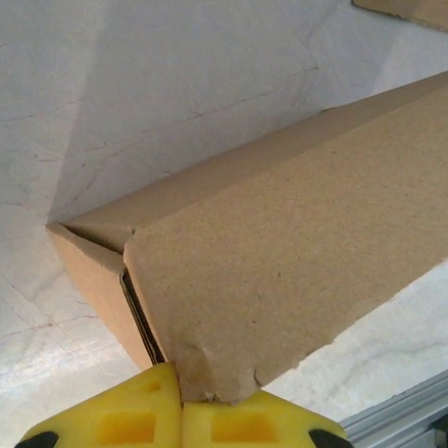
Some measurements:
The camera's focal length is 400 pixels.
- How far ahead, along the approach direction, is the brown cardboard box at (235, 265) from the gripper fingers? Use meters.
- About 0.01 meters.
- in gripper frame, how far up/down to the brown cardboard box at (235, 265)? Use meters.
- 0.03 meters up.
